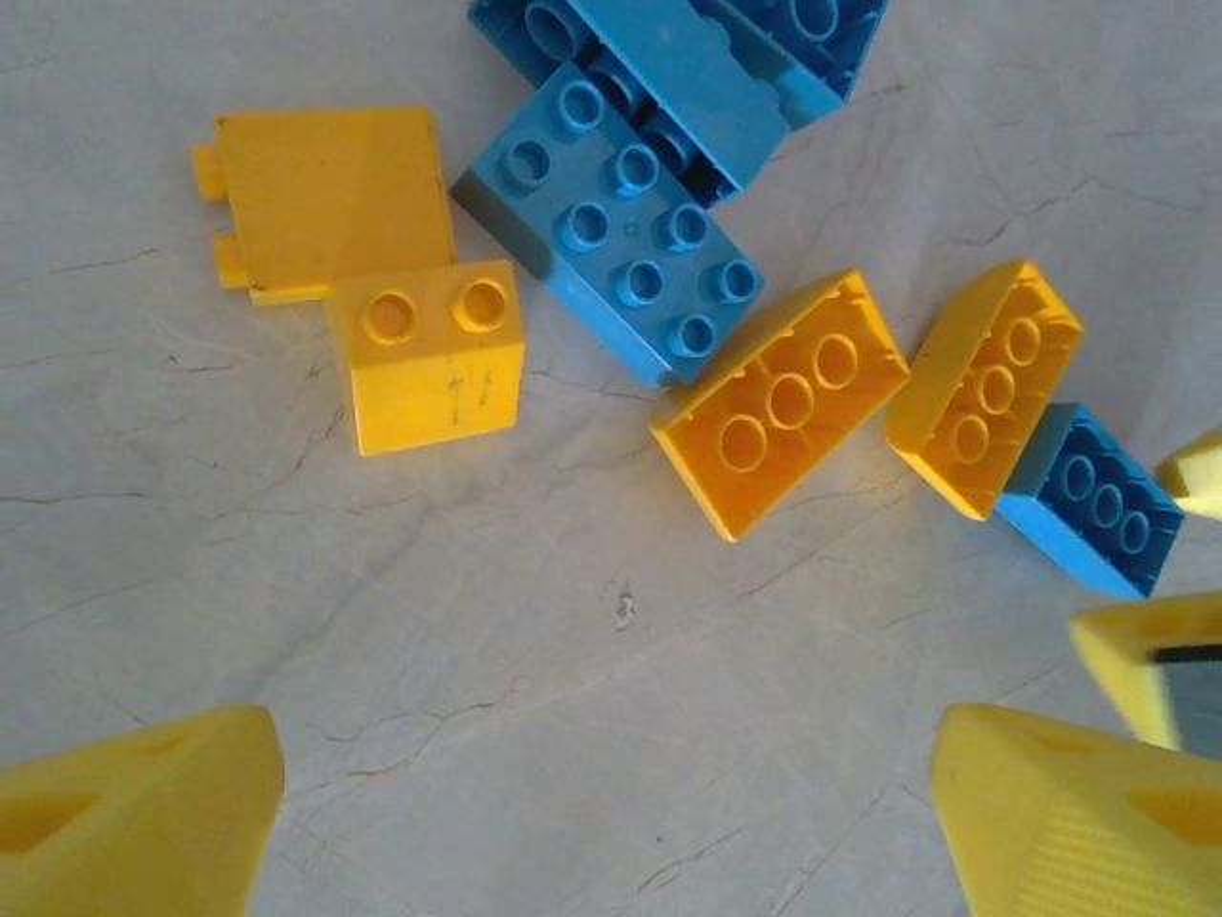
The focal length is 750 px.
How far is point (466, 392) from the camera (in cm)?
14.1
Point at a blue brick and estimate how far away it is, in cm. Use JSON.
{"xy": [621, 239], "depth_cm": 15.4}
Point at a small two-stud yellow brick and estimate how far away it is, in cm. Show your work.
Pixel: (424, 354)
Opposite edges: (350, 369), (524, 341)
Span in pixels = sqrt((524 - 350)^2 + (369 - 341)^2) = 176 px
Physical span ≈ 3.1 cm
Depth = focal length * physical span / span in pixels = 750 * 3.1 / 176 = 13.2 cm
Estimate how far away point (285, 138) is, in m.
0.13
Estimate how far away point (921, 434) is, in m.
0.19
